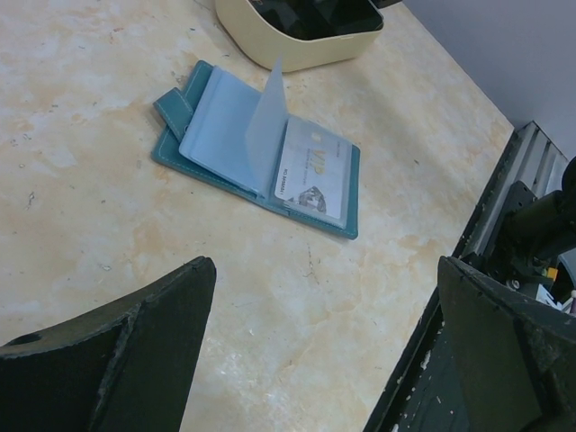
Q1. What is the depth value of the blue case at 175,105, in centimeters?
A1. 26.3 cm

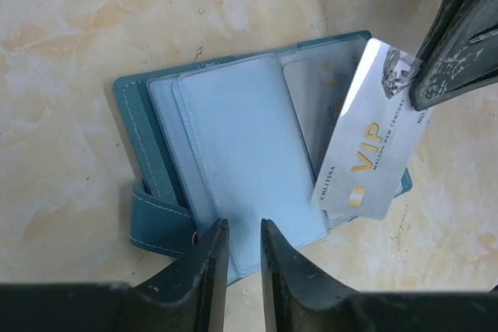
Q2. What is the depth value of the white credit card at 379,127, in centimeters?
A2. 17.2 cm

